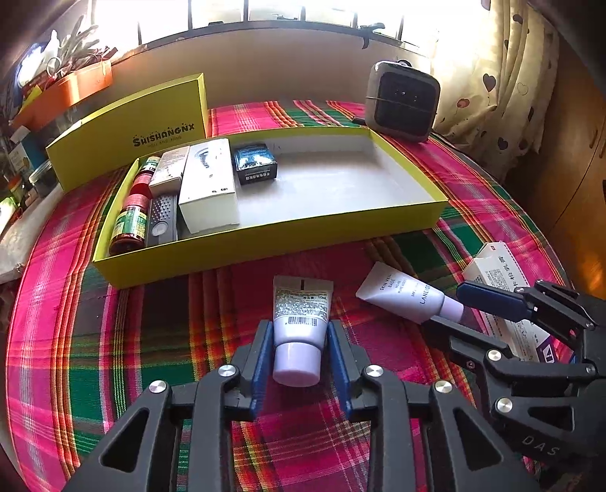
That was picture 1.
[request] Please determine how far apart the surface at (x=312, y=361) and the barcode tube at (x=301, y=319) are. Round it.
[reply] 1 inch
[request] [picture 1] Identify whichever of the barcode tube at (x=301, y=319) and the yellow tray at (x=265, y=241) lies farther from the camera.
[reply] the yellow tray
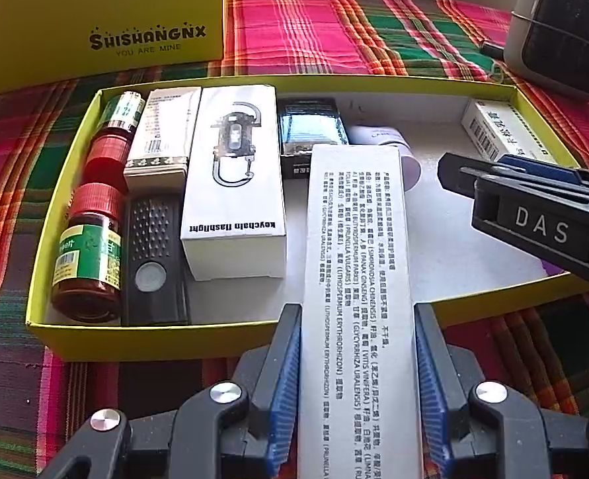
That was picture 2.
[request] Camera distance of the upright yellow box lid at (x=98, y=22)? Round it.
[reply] 10 inches
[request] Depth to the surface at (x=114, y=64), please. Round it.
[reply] 11 inches
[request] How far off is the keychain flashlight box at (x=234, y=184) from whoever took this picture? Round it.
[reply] 7 inches
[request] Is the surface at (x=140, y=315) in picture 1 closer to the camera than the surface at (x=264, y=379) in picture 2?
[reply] no
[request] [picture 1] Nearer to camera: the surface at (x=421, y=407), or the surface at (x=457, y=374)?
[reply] the surface at (x=421, y=407)
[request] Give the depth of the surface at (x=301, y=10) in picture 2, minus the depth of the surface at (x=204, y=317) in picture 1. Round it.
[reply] 9 inches
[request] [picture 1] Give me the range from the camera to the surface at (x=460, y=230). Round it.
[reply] 8 inches
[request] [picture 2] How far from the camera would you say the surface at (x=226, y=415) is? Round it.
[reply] 3 inches
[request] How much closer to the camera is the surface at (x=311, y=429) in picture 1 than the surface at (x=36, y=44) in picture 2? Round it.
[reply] 6 inches
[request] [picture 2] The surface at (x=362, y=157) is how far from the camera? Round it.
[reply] 5 inches
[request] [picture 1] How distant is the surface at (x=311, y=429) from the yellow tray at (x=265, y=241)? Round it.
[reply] 4 inches
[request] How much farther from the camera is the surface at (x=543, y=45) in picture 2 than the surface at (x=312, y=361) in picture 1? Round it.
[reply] 7 inches
